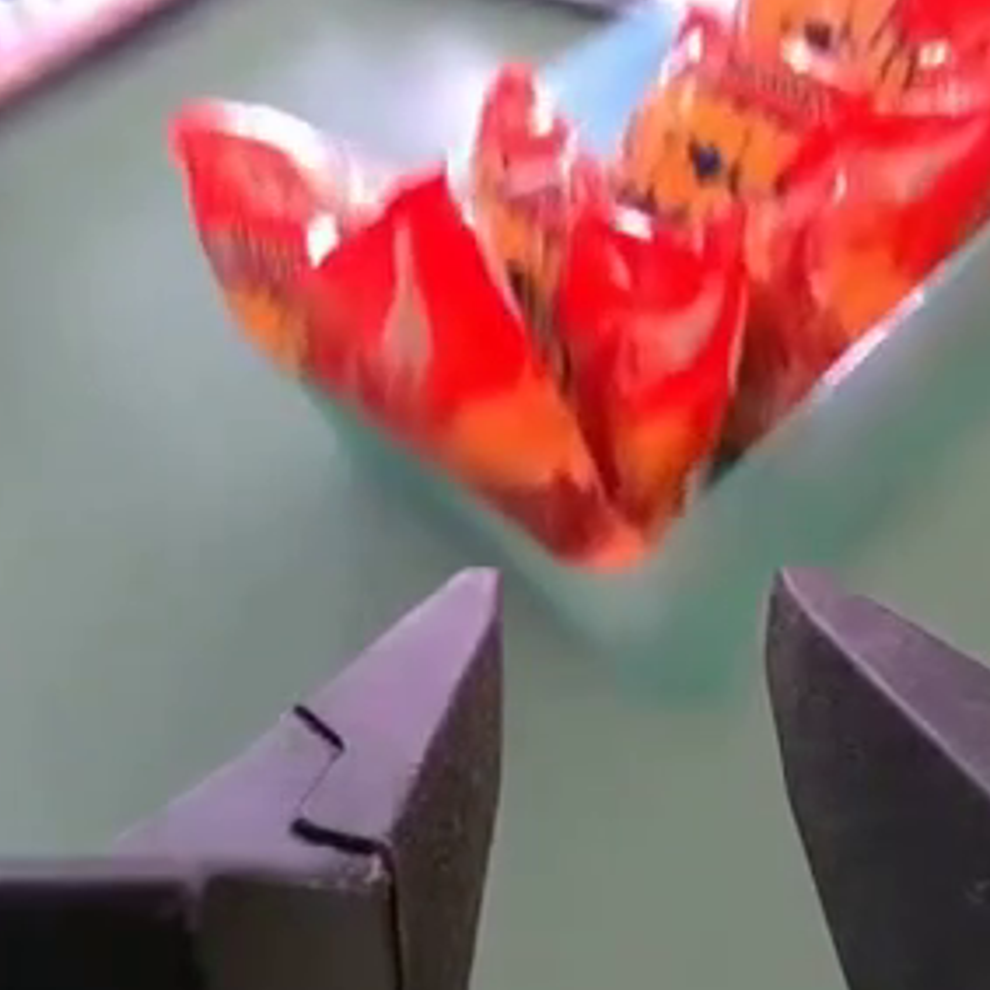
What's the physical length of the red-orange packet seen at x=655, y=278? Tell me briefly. It's about 2.9 in long.
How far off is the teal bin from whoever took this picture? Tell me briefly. About 11.1 in from the camera.
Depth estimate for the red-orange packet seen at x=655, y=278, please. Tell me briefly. Estimated at 11.7 in.
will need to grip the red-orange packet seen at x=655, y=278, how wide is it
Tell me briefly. Maybe 1.7 in.
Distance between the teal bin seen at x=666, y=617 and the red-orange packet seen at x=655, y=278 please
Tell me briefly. About 3.4 in.
